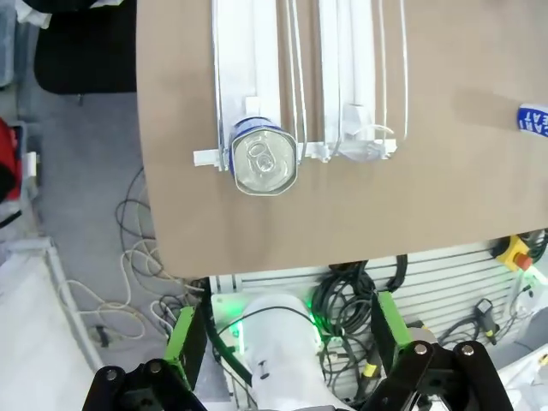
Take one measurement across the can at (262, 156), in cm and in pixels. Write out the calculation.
Actual size ≈ 4.8 cm
Endpoints: (229, 156), (296, 156)
Size in the image = 296 - 229 = 67 px
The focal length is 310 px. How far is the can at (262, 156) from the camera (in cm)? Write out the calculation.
Distance = focal length × actual size / size in the image = 310 × 4.8 / 67 = 22.2 cm
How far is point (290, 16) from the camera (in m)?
0.30
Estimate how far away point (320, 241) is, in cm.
41.2
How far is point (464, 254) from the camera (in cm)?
65.1
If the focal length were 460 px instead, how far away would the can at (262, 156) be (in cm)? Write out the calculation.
Distance = focal length × actual size / size in the image = 460 × 4.8 / 67 = 33.0 cm
